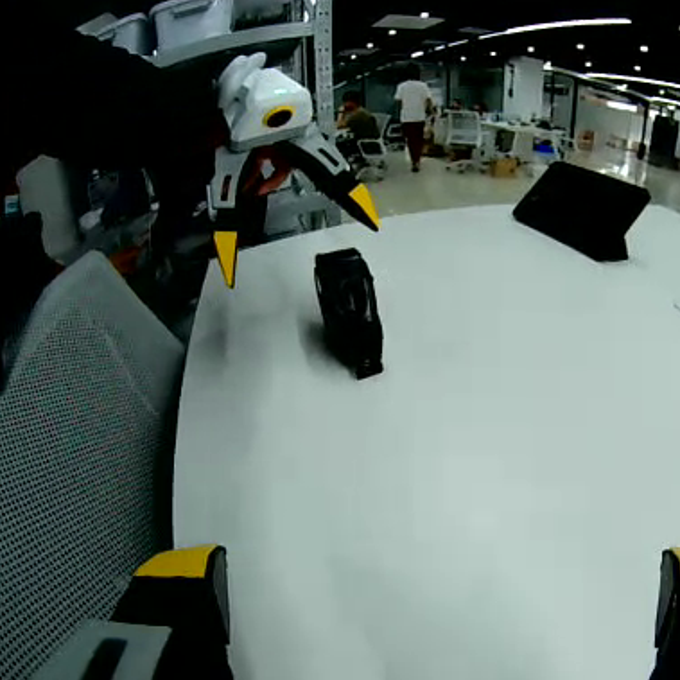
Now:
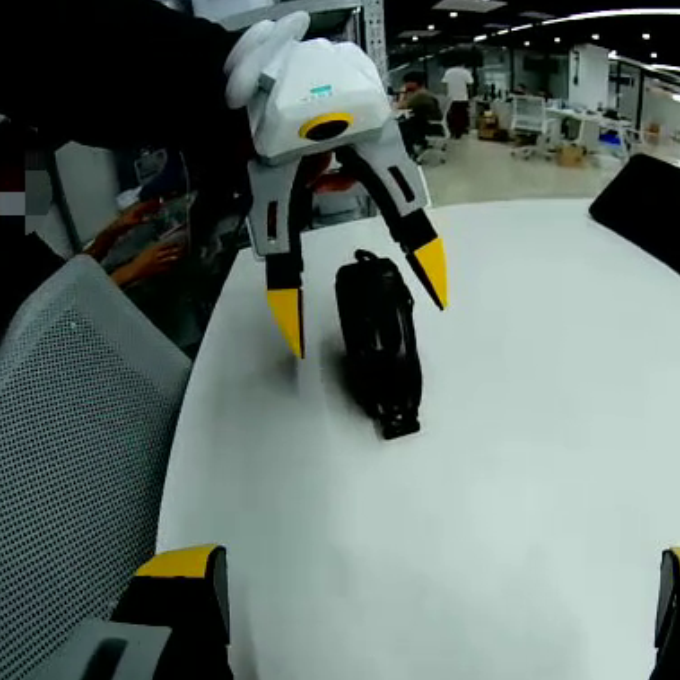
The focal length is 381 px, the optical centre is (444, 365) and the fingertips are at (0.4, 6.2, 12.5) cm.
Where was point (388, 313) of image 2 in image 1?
[358, 283]
